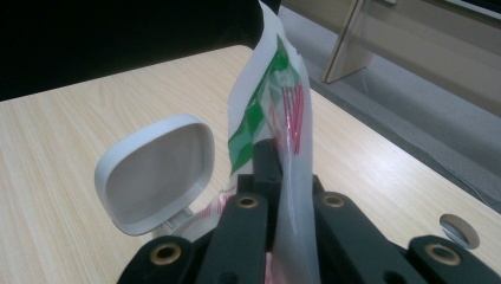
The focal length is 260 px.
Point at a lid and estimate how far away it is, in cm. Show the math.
Position in the image: (157, 172)
Edge pixels: (104, 206), (211, 137)
Span in the image = √((211 - 104)² + (206 - 137)²) = 127 px
Physical span ≈ 7.3 cm
Distance = focal length × physical span / span in the image = 260 × 7.3 / 127 = 14.9 cm
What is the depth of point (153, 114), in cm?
40.7
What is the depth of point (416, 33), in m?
1.394
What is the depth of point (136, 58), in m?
0.909
